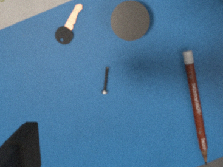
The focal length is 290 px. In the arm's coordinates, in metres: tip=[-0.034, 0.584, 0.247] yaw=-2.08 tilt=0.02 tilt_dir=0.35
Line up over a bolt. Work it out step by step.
Bolt: at (105, 81)
Going straight down, the gripper lands at: (132, 68)
Offset right in the picture ≈ -0.031 m
Offset up in the picture ≈ -0.014 m
Picture right, in the arm's axes = (cos(yaw), sin(yaw)) = (cos(-2.08), sin(-2.08)) = (-0.487, -0.873)
Picture up, in the arm's axes = (-sin(yaw), cos(yaw)) = (0.873, -0.487)
Move = offset right × picture right + offset up × picture up = -0.031 × (-0.487, -0.873) + (-0.014) × (0.873, -0.487) = (0.003, 0.034) m
Target = tip + move = (-0.034, 0.584) + (0.003, 0.034) = (-0.031, 0.618) m
Distance to move = √(0.003² + 0.034²) = 0.034 m
Lined up to begin with (within 0.02 m)? 0.034 ≥ 0.02, so no
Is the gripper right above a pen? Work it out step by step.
Pen: at (195, 102)
Going straight down, the gripper lands at: (132, 68)
Offset right in the picture ≈ 0.073 m
Offset up in the picture ≈ -0.036 m
Picture right, in the arm's axes = (cos(yaw), sin(yaw)) = (cos(-2.08), sin(-2.08)) = (-0.487, -0.873)
Picture up, in the arm's axes = (-sin(yaw), cos(yaw)) = (0.873, -0.487)
Move = offset right × picture right + offset up × picture up = 0.073 × (-0.487, -0.873) + (-0.036) × (0.873, -0.487) = (-0.067, -0.046) m
Target = tip + move = (-0.034, 0.584) + (-0.067, -0.046) = (-0.101, 0.538) m
Distance to move = √((-0.067)² + (-0.046)²) = 0.081 m
Lined up (within 0.02 m)? 0.081 ≥ 0.02, so no
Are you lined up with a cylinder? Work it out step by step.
Cylinder: at (130, 20)
Going straight down, the gripper lands at: (132, 68)
Offset right in the picture ≈ -0.004 m
Offset up in the picture ≈ 0.054 m
Picture right, in the arm's axes = (cos(yaw), sin(yaw)) = (cos(-2.08), sin(-2.08)) = (-0.487, -0.873)
Picture up, in the arm's axes = (-sin(yaw), cos(yaw)) = (0.873, -0.487)
Move = offset right × picture right + offset up × picture up = -0.004 × (-0.487, -0.873) + 0.054 × (0.873, -0.487) = (0.049, -0.023) m
Target = tip + move = (-0.034, 0.584) + (0.049, -0.023) = (0.015, 0.561) m
Distance to move = √(0.049² + (-0.023)²) = 0.054 m
Lined up (within 0.02 m)? 0.054 ≥ 0.02, so no
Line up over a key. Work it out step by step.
Key: at (68, 27)
Going straight down, the gripper lands at: (132, 68)
Offset right in the picture ≈ -0.071 m
Offset up in the picture ≈ 0.045 m
Picture right, in the arm's axes = (cos(yaw), sin(yaw)) = (cos(-2.08), sin(-2.08)) = (-0.487, -0.873)
Picture up, in the arm's axes = (-sin(yaw), cos(yaw)) = (0.873, -0.487)
Move = offset right × picture right + offset up × picture up = -0.071 × (-0.487, -0.873) + 0.045 × (0.873, -0.487) = (0.074, 0.040) m
Target = tip + move = (-0.034, 0.584) + (0.074, 0.040) = (0.040, 0.624) m
Distance to move = √(0.074² + 0.040²) = 0.084 m
Lined up to begin with (within 0.02 m)? 0.084 ≥ 0.02, so no
